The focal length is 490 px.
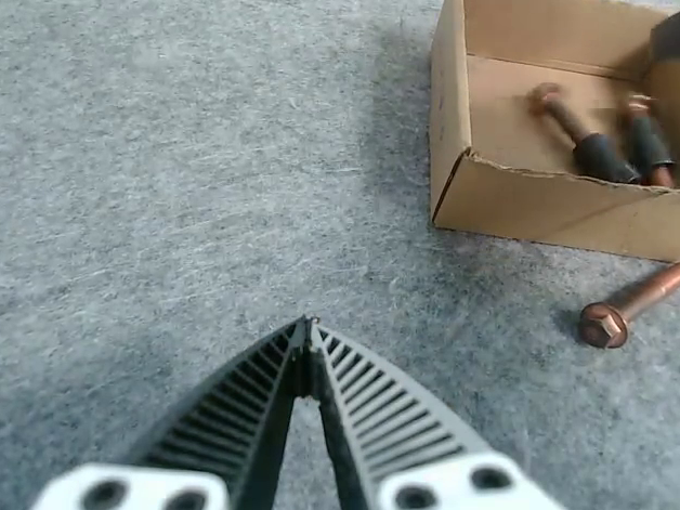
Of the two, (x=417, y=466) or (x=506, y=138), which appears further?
(x=506, y=138)

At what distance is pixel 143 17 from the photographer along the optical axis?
1.033ft

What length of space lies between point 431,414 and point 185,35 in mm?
298

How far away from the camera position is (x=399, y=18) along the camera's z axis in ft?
1.145

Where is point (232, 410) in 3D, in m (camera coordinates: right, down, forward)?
(-0.021, 0.031, 0.097)

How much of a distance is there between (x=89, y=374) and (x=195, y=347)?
3.9 centimetres

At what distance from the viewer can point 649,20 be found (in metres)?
0.296

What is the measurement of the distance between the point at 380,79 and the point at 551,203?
5.61 inches

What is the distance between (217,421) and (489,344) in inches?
5.67

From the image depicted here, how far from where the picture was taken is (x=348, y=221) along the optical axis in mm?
237

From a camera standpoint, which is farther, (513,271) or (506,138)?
(506,138)

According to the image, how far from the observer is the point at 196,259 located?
21.6cm

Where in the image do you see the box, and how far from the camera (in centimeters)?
[534, 207], 21.9 centimeters

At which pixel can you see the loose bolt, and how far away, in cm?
(631, 310), 21.8 cm

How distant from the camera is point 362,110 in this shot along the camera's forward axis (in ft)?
0.941

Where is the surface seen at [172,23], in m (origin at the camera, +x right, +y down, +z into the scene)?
(-0.108, -0.149, 0.315)

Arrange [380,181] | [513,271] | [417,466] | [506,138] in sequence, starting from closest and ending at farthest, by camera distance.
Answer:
[417,466] → [513,271] → [380,181] → [506,138]

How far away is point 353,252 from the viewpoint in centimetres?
22.7

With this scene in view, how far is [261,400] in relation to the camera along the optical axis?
10.2 centimetres
